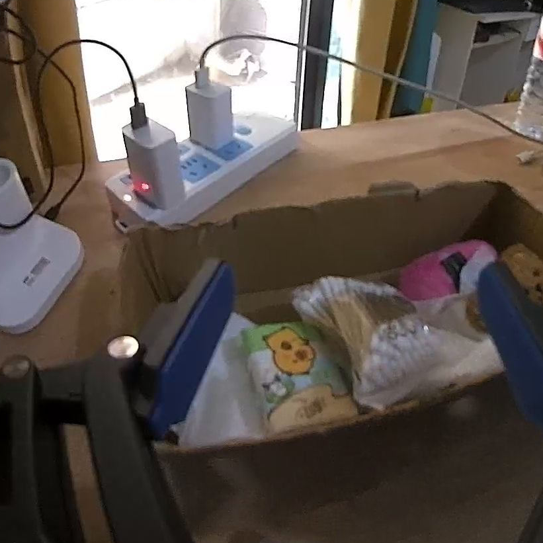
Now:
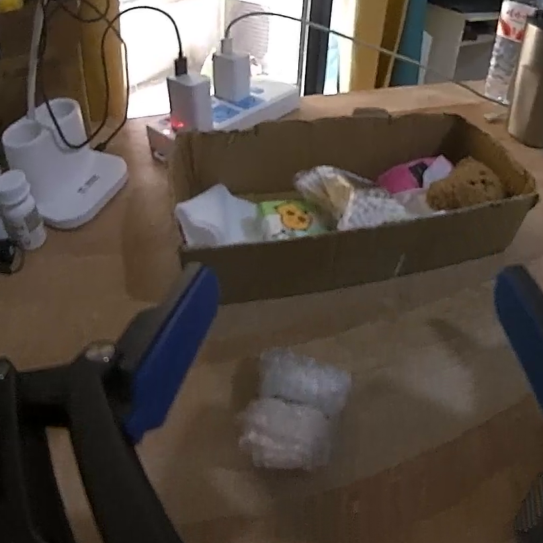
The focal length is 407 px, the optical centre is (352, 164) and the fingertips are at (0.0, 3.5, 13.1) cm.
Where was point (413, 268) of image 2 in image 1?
[446, 407]
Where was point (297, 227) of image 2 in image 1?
[295, 369]
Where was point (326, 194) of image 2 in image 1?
[334, 324]
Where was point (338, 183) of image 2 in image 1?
[352, 312]
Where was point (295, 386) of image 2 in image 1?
out of view
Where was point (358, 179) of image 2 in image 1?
[377, 293]
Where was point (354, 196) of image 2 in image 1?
[374, 341]
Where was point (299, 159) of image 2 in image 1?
[297, 251]
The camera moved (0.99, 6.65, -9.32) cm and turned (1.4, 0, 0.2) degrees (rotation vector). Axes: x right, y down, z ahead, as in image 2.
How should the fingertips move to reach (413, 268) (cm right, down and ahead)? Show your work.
Same point in image 1: (446, 407)
Lens distortion: too large to triangulate
Depth by eye: about 29.0 cm
Right of the camera: about 4.5 cm
Down from the camera: about 7.7 cm
From the fingertips = (right, down, depth) - fingertips = (4.5, 7.7, 29.0) - (0.0, 3.5, 13.1) = (4.5, 4.2, 15.9) cm
Between the fingers? no
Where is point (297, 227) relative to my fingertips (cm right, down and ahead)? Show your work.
Same point in image 1: (295, 369)
Lens distortion: too large to triangulate
Depth by eye: about 28.0 cm
Right of the camera = (x - centre x) * depth / focal length = (297 - 352) * 28.0 / 407 = -3.8 cm
Down from the camera = (y - centre y) * depth / focal length = (227 - 164) * 28.0 / 407 = 4.3 cm
From the fingertips = (right, down, depth) - fingertips = (-3.8, 4.3, 28.0) - (0.0, 3.5, 13.1) = (-3.8, 0.8, 14.9) cm
Between the fingers? no
